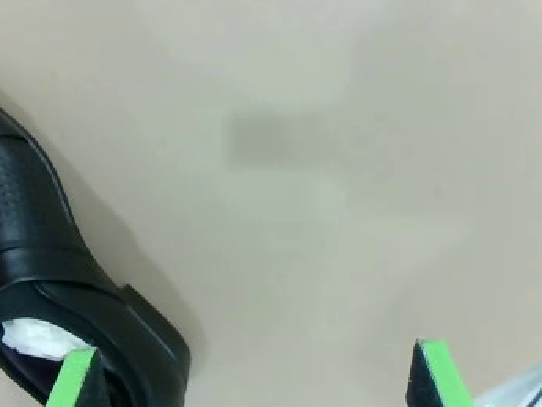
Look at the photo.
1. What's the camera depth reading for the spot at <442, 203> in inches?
13.4 in, roughly.
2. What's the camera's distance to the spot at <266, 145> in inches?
Estimated at 13.3 in.
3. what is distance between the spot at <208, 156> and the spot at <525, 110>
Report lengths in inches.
Looks like 7.7 in.
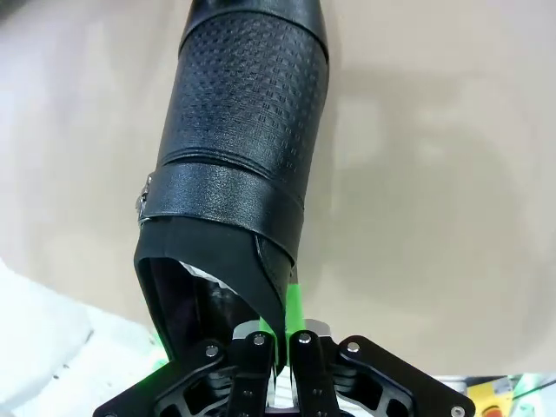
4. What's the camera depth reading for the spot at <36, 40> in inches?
9.3 in, roughly.
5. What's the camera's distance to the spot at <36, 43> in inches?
Estimated at 9.4 in.
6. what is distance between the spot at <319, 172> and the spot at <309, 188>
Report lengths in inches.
Looks like 0.5 in.
